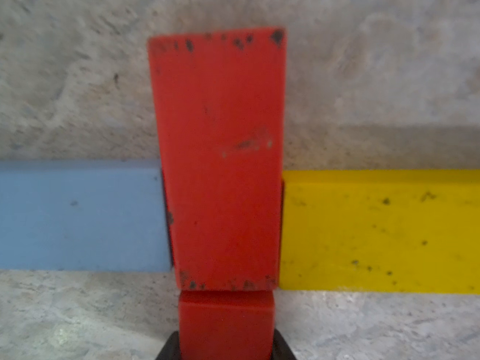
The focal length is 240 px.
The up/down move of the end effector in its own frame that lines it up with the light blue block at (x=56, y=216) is 0.054 metres up.
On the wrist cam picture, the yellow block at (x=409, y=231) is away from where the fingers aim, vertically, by 0.053 metres up.
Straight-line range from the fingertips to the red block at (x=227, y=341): 0.022 metres.
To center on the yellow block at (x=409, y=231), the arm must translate right.
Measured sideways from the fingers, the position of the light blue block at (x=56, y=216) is 0.047 metres to the left.
